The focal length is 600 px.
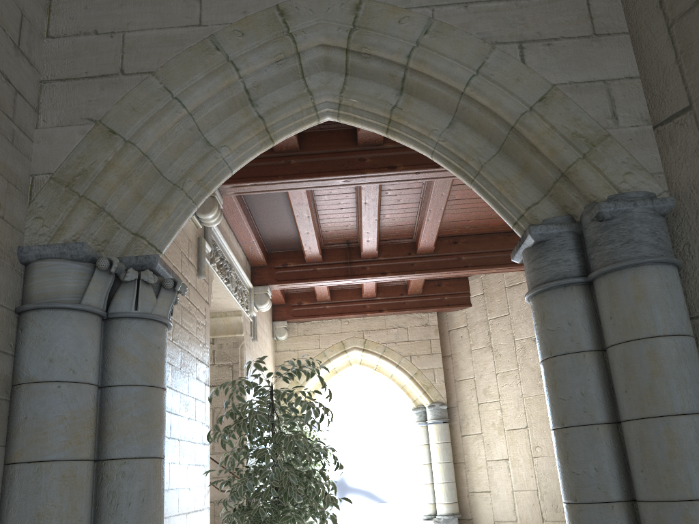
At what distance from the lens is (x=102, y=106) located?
2.14 m

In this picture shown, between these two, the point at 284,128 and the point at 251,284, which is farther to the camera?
the point at 251,284

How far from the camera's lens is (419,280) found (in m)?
7.23

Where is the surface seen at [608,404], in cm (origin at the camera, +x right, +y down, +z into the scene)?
(82, 36, 191)

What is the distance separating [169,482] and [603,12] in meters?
2.99

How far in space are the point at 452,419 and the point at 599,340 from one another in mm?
5912

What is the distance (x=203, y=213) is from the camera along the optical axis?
4088 mm

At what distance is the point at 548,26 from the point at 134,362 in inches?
73.7

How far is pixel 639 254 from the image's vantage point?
189 centimetres

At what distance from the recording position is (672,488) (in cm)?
170

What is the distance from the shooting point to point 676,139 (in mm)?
2038

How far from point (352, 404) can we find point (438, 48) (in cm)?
770

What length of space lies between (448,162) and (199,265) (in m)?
2.41

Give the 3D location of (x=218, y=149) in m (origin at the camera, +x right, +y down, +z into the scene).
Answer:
(-0.49, -0.52, 2.25)

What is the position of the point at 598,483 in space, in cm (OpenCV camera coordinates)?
(76, 59, 185)

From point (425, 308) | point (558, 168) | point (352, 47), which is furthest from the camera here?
point (425, 308)

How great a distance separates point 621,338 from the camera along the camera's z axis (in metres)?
1.87

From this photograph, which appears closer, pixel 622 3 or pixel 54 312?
pixel 54 312

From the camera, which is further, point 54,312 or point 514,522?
point 514,522

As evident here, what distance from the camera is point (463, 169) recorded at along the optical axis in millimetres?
2252

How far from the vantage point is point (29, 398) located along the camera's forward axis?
1805mm

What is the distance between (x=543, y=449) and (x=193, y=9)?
597 centimetres

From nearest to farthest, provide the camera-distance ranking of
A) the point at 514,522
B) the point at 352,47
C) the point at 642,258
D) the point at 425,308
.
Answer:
the point at 642,258 → the point at 352,47 → the point at 514,522 → the point at 425,308
